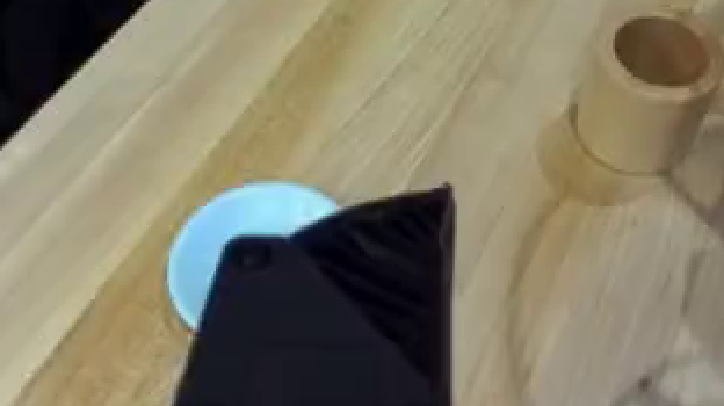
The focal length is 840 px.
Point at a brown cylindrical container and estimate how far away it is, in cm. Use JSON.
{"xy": [643, 96], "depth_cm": 36.7}
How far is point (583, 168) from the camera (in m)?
0.411
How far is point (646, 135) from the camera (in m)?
0.386
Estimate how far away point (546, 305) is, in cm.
36.6
